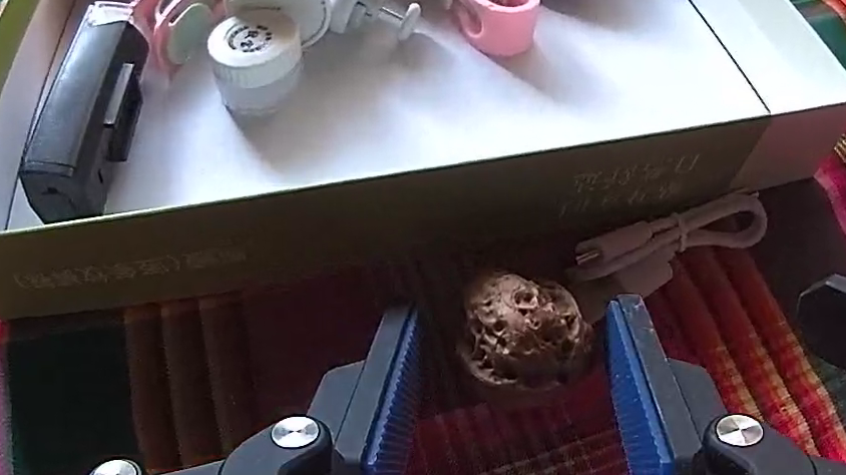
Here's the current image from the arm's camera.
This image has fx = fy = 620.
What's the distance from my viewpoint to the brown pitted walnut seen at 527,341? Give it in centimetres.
11.1
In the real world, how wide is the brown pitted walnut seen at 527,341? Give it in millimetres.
25
